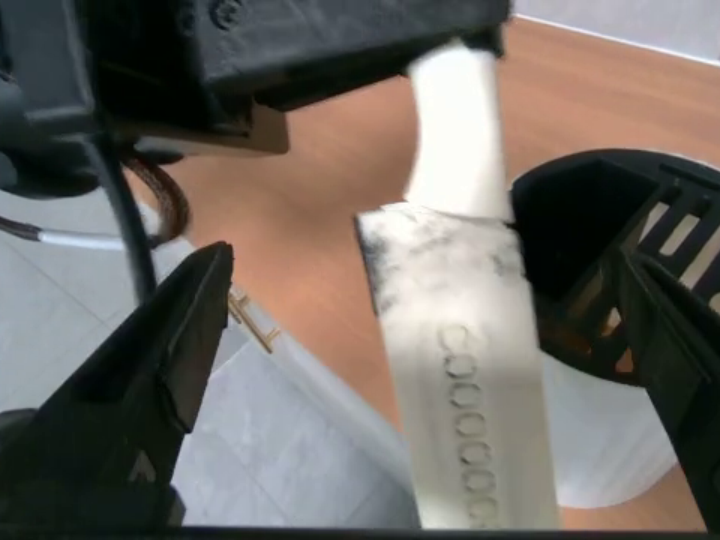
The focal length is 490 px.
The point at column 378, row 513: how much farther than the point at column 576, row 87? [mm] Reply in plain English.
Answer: From the camera, the point at column 378, row 513 is more distant than the point at column 576, row 87 by 491 millimetres.
